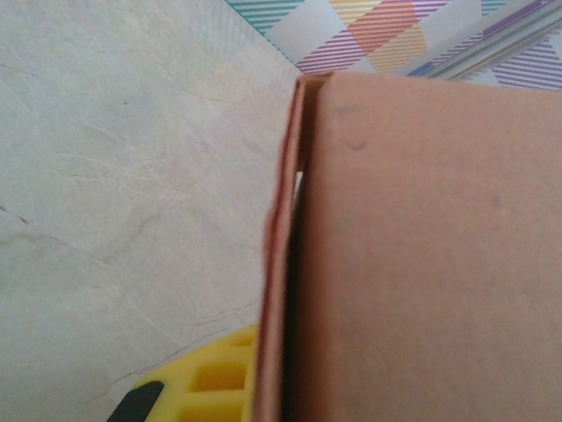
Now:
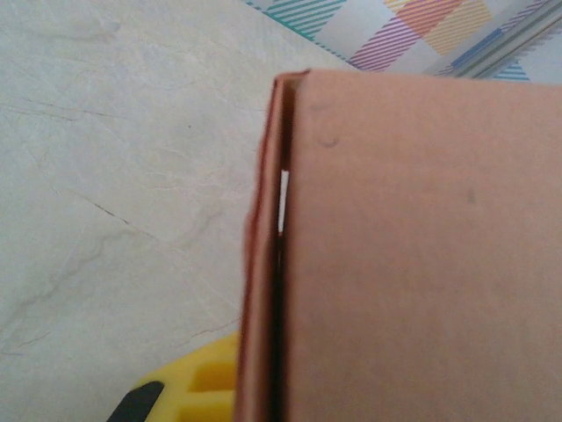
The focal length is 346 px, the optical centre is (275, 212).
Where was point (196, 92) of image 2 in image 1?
[136, 63]
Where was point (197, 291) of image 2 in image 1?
[122, 319]
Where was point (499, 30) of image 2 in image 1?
[431, 63]
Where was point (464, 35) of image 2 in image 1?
[403, 61]
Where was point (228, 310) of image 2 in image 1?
[162, 343]
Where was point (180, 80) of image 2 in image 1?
[117, 44]
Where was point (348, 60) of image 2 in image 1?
[296, 64]
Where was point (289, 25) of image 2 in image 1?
[242, 13]
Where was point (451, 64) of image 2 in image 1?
hidden
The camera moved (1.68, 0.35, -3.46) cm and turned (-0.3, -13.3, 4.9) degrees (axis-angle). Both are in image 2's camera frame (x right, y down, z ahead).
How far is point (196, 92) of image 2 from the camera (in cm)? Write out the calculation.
Same point in image 1: (136, 63)
Lens distortion: small
Corrected for the turn = (136, 63) rotated by (0.3, 13.3, -4.9) degrees = (211, 79)
Shift in x = 211 - 196 = 15 px
Pixels from centre = 211 - 275 = -64 px
Depth = (focal length * move right - pixels from centre * move ahead) / shift = (346 * 1.68 - (-64) * (-3.46)) / 15 = (581.28 - 221.44) / 15 = 359.84 / 15 = 24.0 cm
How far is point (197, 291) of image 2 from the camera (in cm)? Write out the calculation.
Same point in image 1: (122, 319)
Lens distortion: small
Corrected for the turn = (122, 319) rotated by (0.3, 13.3, -4.9) degrees = (219, 318)
Shift in y = 318 - 291 = 27 px
Pixels from centre = 318 - 212 = 106 px
Depth = (focal length * move down - pixels from centre * move ahead) / shift = (346 * 0.35 - 106 * (-3.46)) / 27 = (121.1 - (-366.76)) / 27 = 487.86 / 27 = 18.1 cm
